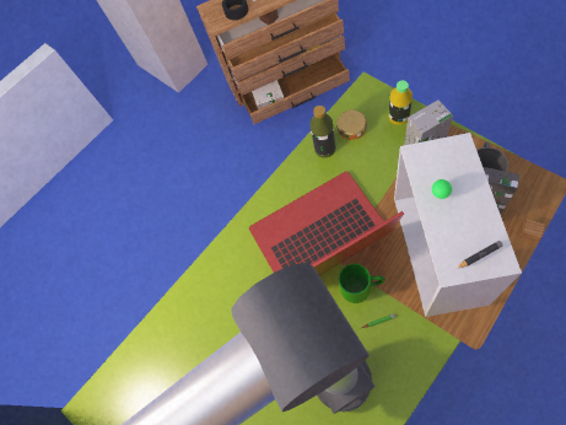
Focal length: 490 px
Does pixel (354, 227) fall at a range of less than 0.6 meters from the camera?
a) Yes b) No
b
Does the laptop at (322, 226) fall at a range of less than 0.7 meters from the camera?
a) Yes b) No
b
Does the bottle at (400, 103) fall at a range of less than 0.8 meters from the camera?
a) Yes b) No
b
Does the mug at (357, 283) fall at a range of less than 2 meters from the camera?
a) Yes b) No
a
Does pixel (259, 241) fall at a range of less than 0.9 meters from the camera?
a) No b) Yes
a
Does pixel (248, 177) fall at a range of less than 4 meters from the camera?
a) No b) Yes
b
Estimate how far from the lens pixel (102, 210) is.
a) 2.38 meters b) 4.34 meters
a
